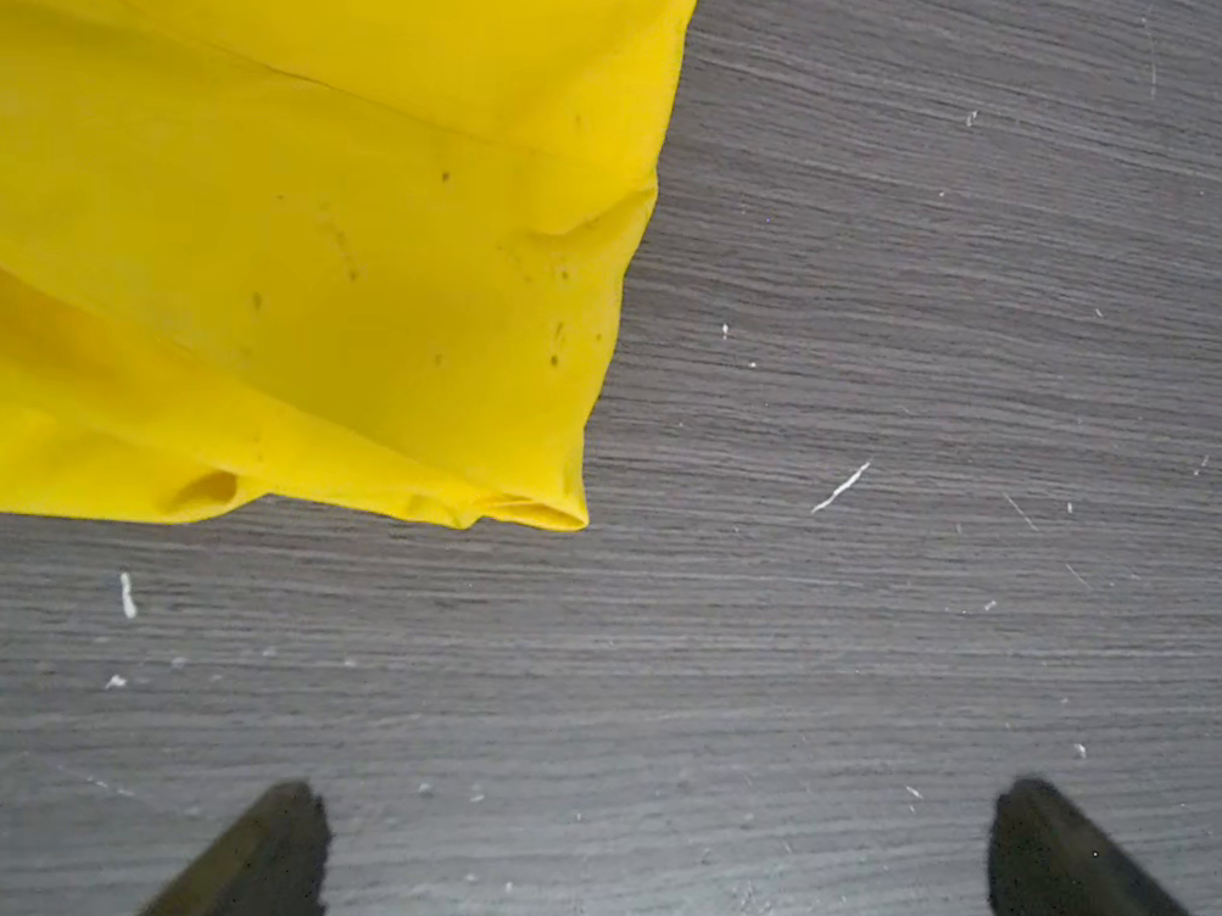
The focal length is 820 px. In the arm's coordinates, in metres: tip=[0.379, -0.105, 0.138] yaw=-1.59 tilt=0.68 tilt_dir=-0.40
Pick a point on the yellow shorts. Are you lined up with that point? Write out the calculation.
Yellow shorts: at (87, 110)
Where the gripper would land, going straight down: (500, 660)
Error right in the image ≈ -0.085 m
Error up in the image ≈ 0.105 m
Image right, in the arm's axes = (cos(yaw), sin(yaw)) = (cos(-1.59), sin(-1.59)) = (-0.019, -1.000)
Image up, in the arm's axes = (-sin(yaw), cos(yaw)) = (1.000, -0.019)
Move = error right × image right + error up × image up = -0.085 × (-0.019, -1.000) + 0.105 × (1.000, -0.019) = (0.107, 0.083) m
New position = tip + move = (0.379, -0.105) + (0.107, 0.083) = (0.486, -0.022) m
Distance to move = √(0.107² + 0.083²) = 0.135 m
Lined up (within 0.02 m)? 0.135 ≥ 0.02, so no
